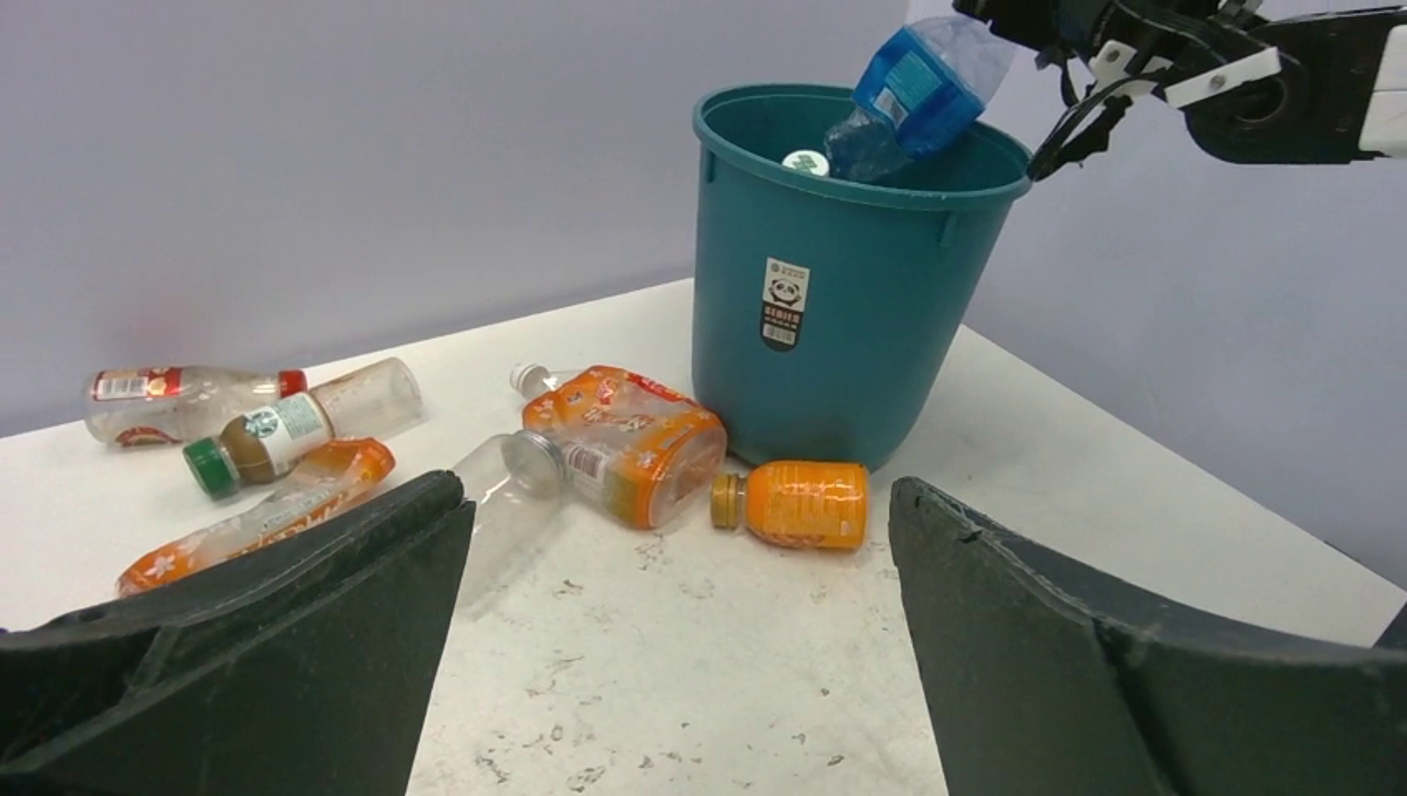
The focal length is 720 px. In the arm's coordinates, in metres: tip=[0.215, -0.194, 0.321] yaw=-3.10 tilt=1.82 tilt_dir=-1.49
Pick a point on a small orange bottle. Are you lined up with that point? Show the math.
Small orange bottle: at (798, 501)
Spot straight below the gripper: below the image
Gap right in the image ≈ 0.105 m
Gap up in the image ≈ 0.275 m
Image right, in the arm's axes = (cos(yaw), sin(yaw)) = (cos(-3.10), sin(-3.10)) = (-0.999, -0.042)
Image up, in the arm's axes = (-sin(yaw), cos(yaw)) = (0.042, -0.999)
Move = gap right · image right + gap up · image up = 0.105 · (-0.999, -0.042) + 0.275 · (0.042, -0.999) = (-0.093, -0.279) m
Goal = tip + move = (0.215, -0.194) + (-0.093, -0.279) = (0.122, -0.473) m
Length of the move = √((-0.093)² + (-0.279)²) = 0.294 m
Lined up (within 0.02 m)? 0.294 ≥ 0.02, so no
